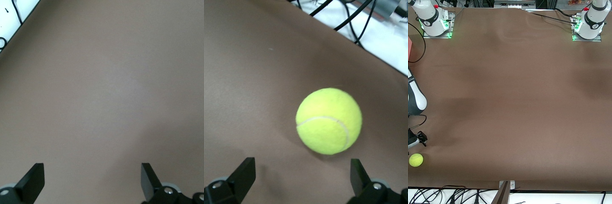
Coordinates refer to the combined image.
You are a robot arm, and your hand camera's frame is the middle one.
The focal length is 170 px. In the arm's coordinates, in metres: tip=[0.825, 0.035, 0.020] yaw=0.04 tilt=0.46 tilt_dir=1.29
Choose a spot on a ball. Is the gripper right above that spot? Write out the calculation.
Ball: pixel (329, 121)
Where the gripper would land: (302, 162)
Error right in the picture: about 0.017 m
Error up in the picture: about 0.034 m
Picture right, in the arm's axes = (cos(yaw), sin(yaw)) = (cos(0.04), sin(0.04)) = (0.999, 0.040)
Picture up, in the arm's axes = (-sin(yaw), cos(yaw)) = (-0.040, 0.999)
Move = error right * picture right + error up * picture up = 0.017 * (0.999, 0.040) + 0.034 * (-0.040, 0.999) = (0.016, 0.035) m
New position = tip + move = (0.825, 0.035) + (0.016, 0.035) = (0.841, 0.070) m
Length of the move = sqrt(0.016^2 + 0.035^2) = 0.038 m
Lined up (within 0.02 m)? 0.038 >= 0.02, so no
